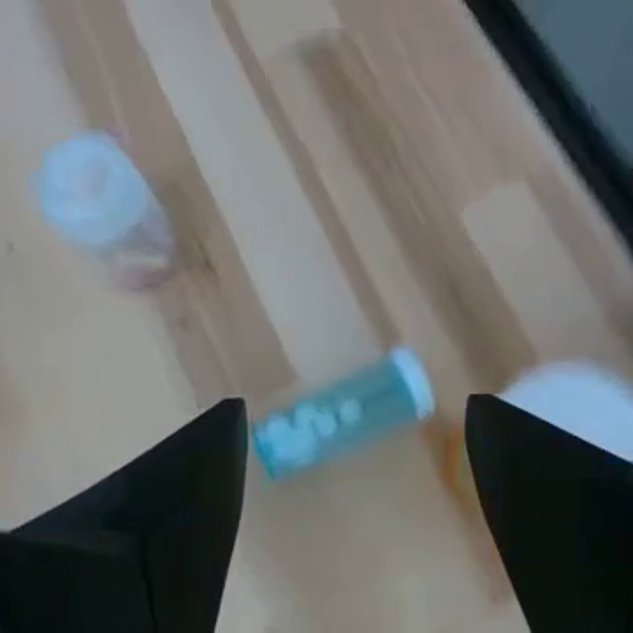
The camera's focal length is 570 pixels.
- Which side of the blue bottle at x=375, y=401, right or left as the camera sees it, would you poke so that it slides farther from the round white cap at x=570, y=392? Return JSON.
- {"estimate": "right"}
- For an arm entering from the right edge of the camera's view, which of the round white cap at x=570, y=392 or the blue bottle at x=375, y=401 is first in line? Return JSON.
- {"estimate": "the round white cap"}
